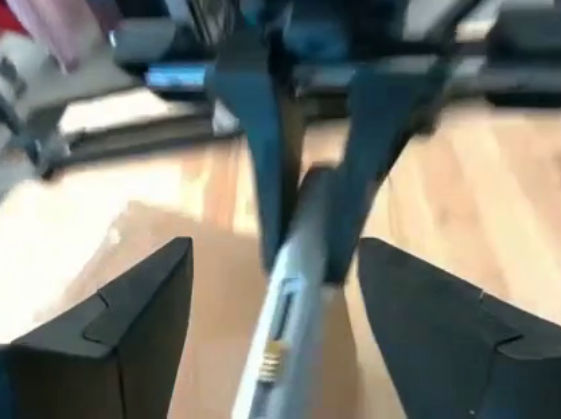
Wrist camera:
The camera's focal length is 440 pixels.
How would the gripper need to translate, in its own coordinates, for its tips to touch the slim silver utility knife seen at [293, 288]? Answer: right 8mm, then down 27mm, then forward 26mm
